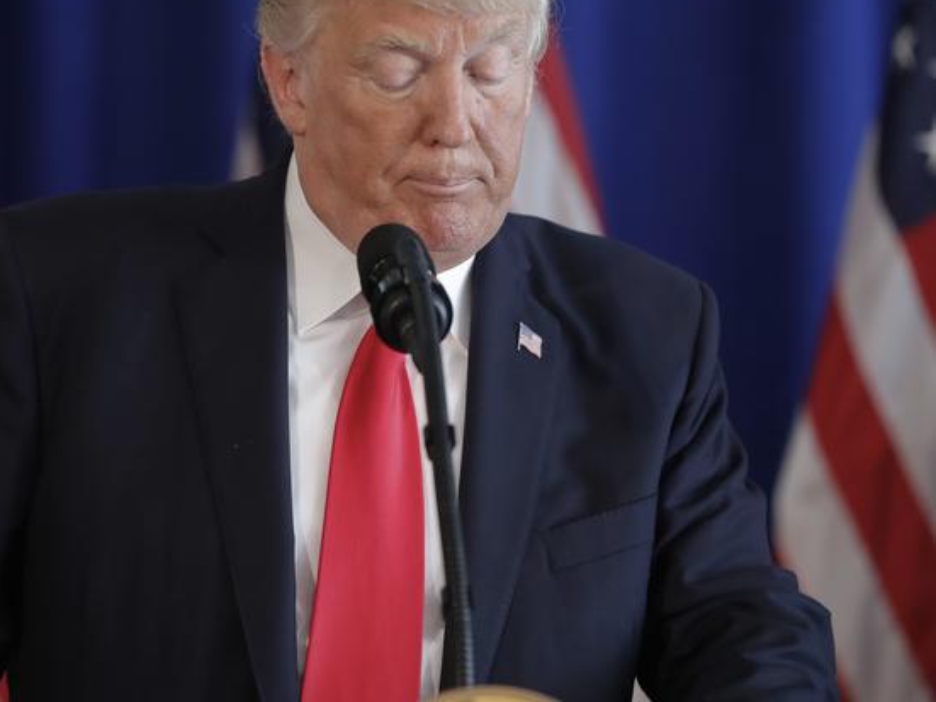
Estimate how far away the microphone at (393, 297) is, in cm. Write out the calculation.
Opposite edges: (364, 237), (423, 366)
Physical span parallel to the image plane ≈ 10.3 cm
Span in pixels = √((423 − 364)² + (366 − 237)²) = 142 px
Focal length ≈ 5170 px
Depth = focal length × physical span / span in pixels = 5170 × 10.3 / 142 = 375.0 cm
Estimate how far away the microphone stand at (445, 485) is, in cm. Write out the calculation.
Opposite edges: (427, 288), (461, 689)
Physical span parallel to the image plane ≈ 28.6 cm
Span in pixels = √((461 − 427)² + (689 − 288)²) = 402 px
Depth = focal length × physical span / span in pixels = 5170 × 28.6 / 402 = 367.8 cm
